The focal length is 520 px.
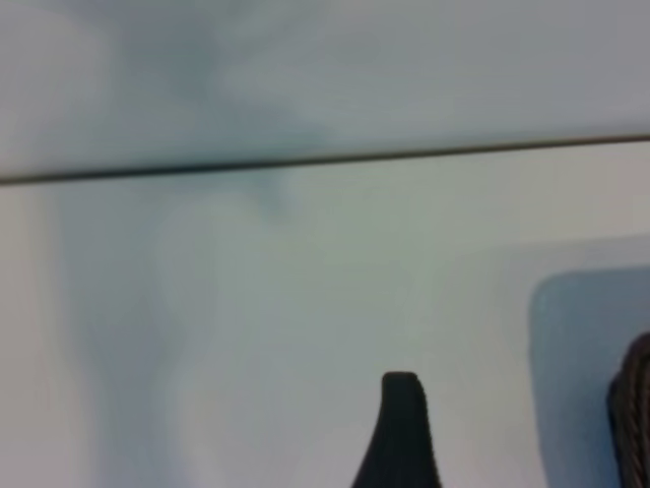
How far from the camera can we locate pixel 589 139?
45.1 centimetres

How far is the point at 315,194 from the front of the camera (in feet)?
1.42

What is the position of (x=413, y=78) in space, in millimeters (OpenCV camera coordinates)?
(59, -108, 374)

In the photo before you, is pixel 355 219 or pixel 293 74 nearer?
pixel 293 74

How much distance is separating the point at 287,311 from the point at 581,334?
0.23 m

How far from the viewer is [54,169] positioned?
0.44 meters

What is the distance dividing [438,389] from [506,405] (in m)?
0.05

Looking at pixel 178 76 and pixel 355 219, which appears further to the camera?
pixel 355 219

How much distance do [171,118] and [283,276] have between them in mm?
148

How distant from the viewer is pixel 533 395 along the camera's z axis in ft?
1.35

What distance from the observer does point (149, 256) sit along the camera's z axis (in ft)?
1.39

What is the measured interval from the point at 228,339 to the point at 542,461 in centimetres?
25.9

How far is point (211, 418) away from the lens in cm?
40.6

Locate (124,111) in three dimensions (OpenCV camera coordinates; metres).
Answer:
(-0.151, -0.087, 0.384)

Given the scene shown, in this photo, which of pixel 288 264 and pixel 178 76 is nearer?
pixel 178 76

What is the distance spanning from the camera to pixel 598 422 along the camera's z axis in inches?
16.08

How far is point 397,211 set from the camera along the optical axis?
432 millimetres

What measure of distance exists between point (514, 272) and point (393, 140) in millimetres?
146

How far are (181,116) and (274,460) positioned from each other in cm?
26.9

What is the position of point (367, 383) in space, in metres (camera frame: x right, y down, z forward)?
(0.028, 0.120, 0.411)

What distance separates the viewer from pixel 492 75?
1.237 feet
